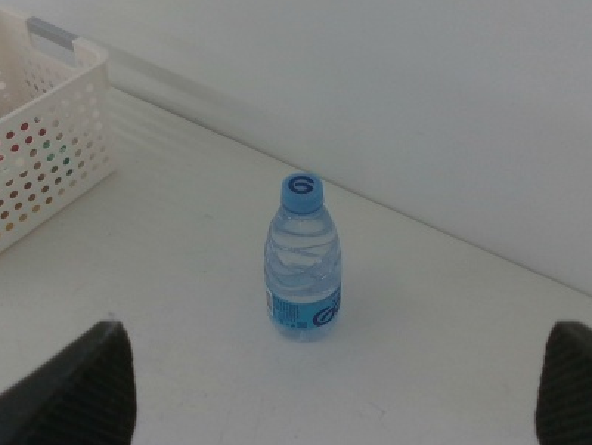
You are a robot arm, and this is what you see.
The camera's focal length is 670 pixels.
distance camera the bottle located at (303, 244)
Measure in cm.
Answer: Around 50.4 cm.
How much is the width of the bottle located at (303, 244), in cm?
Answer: Around 6.0 cm.
